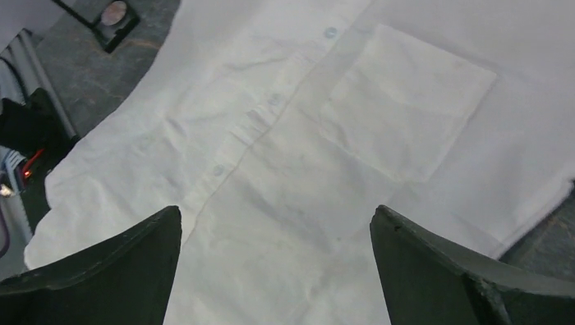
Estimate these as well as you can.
Along the viewing direction, how far away is the spot at pixel (11,163)? 51.9 centimetres
How far does the camera sit from the spot at pixel (555,40)? 27.0 centimetres
Judging from the image, how far is the spot at pixel (319,98) from the spot at pixel (11,163)? 48.7 centimetres
Compare the spot at pixel (129,243) with the spot at pixel (73,51): which one is closer to the camera? the spot at pixel (129,243)
From where this photo was taken, how far away is the spot at pixel (319,98)? 32.6 centimetres
Please tell me the depth of the spot at pixel (446,116) as seen from the camera. 27.9 centimetres
Guess how far the spot at pixel (466,182) is from the lens. 25.6 centimetres
Could you tell me how far apart the spot at pixel (129,243) and the spot at pixel (555,40) really are? 32.0 centimetres
